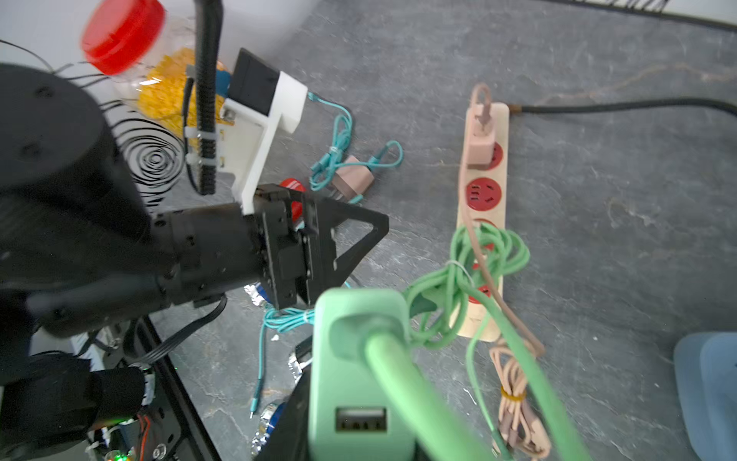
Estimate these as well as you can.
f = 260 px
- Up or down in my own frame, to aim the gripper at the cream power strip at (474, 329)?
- Down.
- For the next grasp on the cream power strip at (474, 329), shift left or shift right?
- Right.
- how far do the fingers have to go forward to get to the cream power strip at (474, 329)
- 0.116 m.
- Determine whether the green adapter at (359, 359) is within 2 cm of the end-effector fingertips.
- No.
